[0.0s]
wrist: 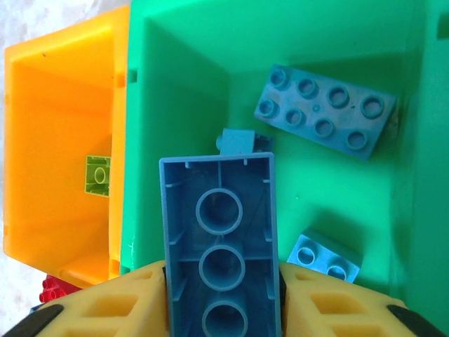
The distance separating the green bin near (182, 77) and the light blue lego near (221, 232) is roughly 9.1 centimeters.
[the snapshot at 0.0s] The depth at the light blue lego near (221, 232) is 7.6 centimeters.
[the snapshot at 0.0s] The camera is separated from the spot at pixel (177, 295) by 7.8 centimeters.
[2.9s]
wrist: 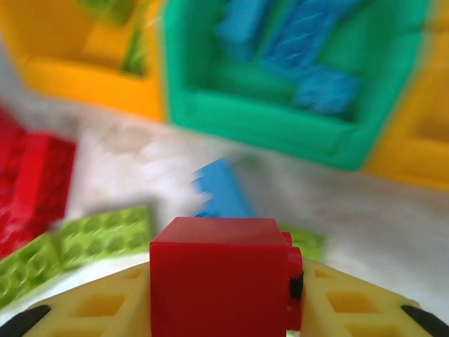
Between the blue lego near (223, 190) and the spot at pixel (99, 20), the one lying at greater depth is the spot at pixel (99, 20).
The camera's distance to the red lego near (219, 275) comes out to 7.3 centimeters.
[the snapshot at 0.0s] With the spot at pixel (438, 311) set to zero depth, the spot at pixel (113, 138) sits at 6.1 centimeters.
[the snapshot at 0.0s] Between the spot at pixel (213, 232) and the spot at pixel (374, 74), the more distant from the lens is the spot at pixel (374, 74).
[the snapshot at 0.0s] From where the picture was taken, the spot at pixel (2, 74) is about 35.8 centimeters away.
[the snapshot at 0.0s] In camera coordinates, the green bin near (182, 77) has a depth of 13.8 centimeters.
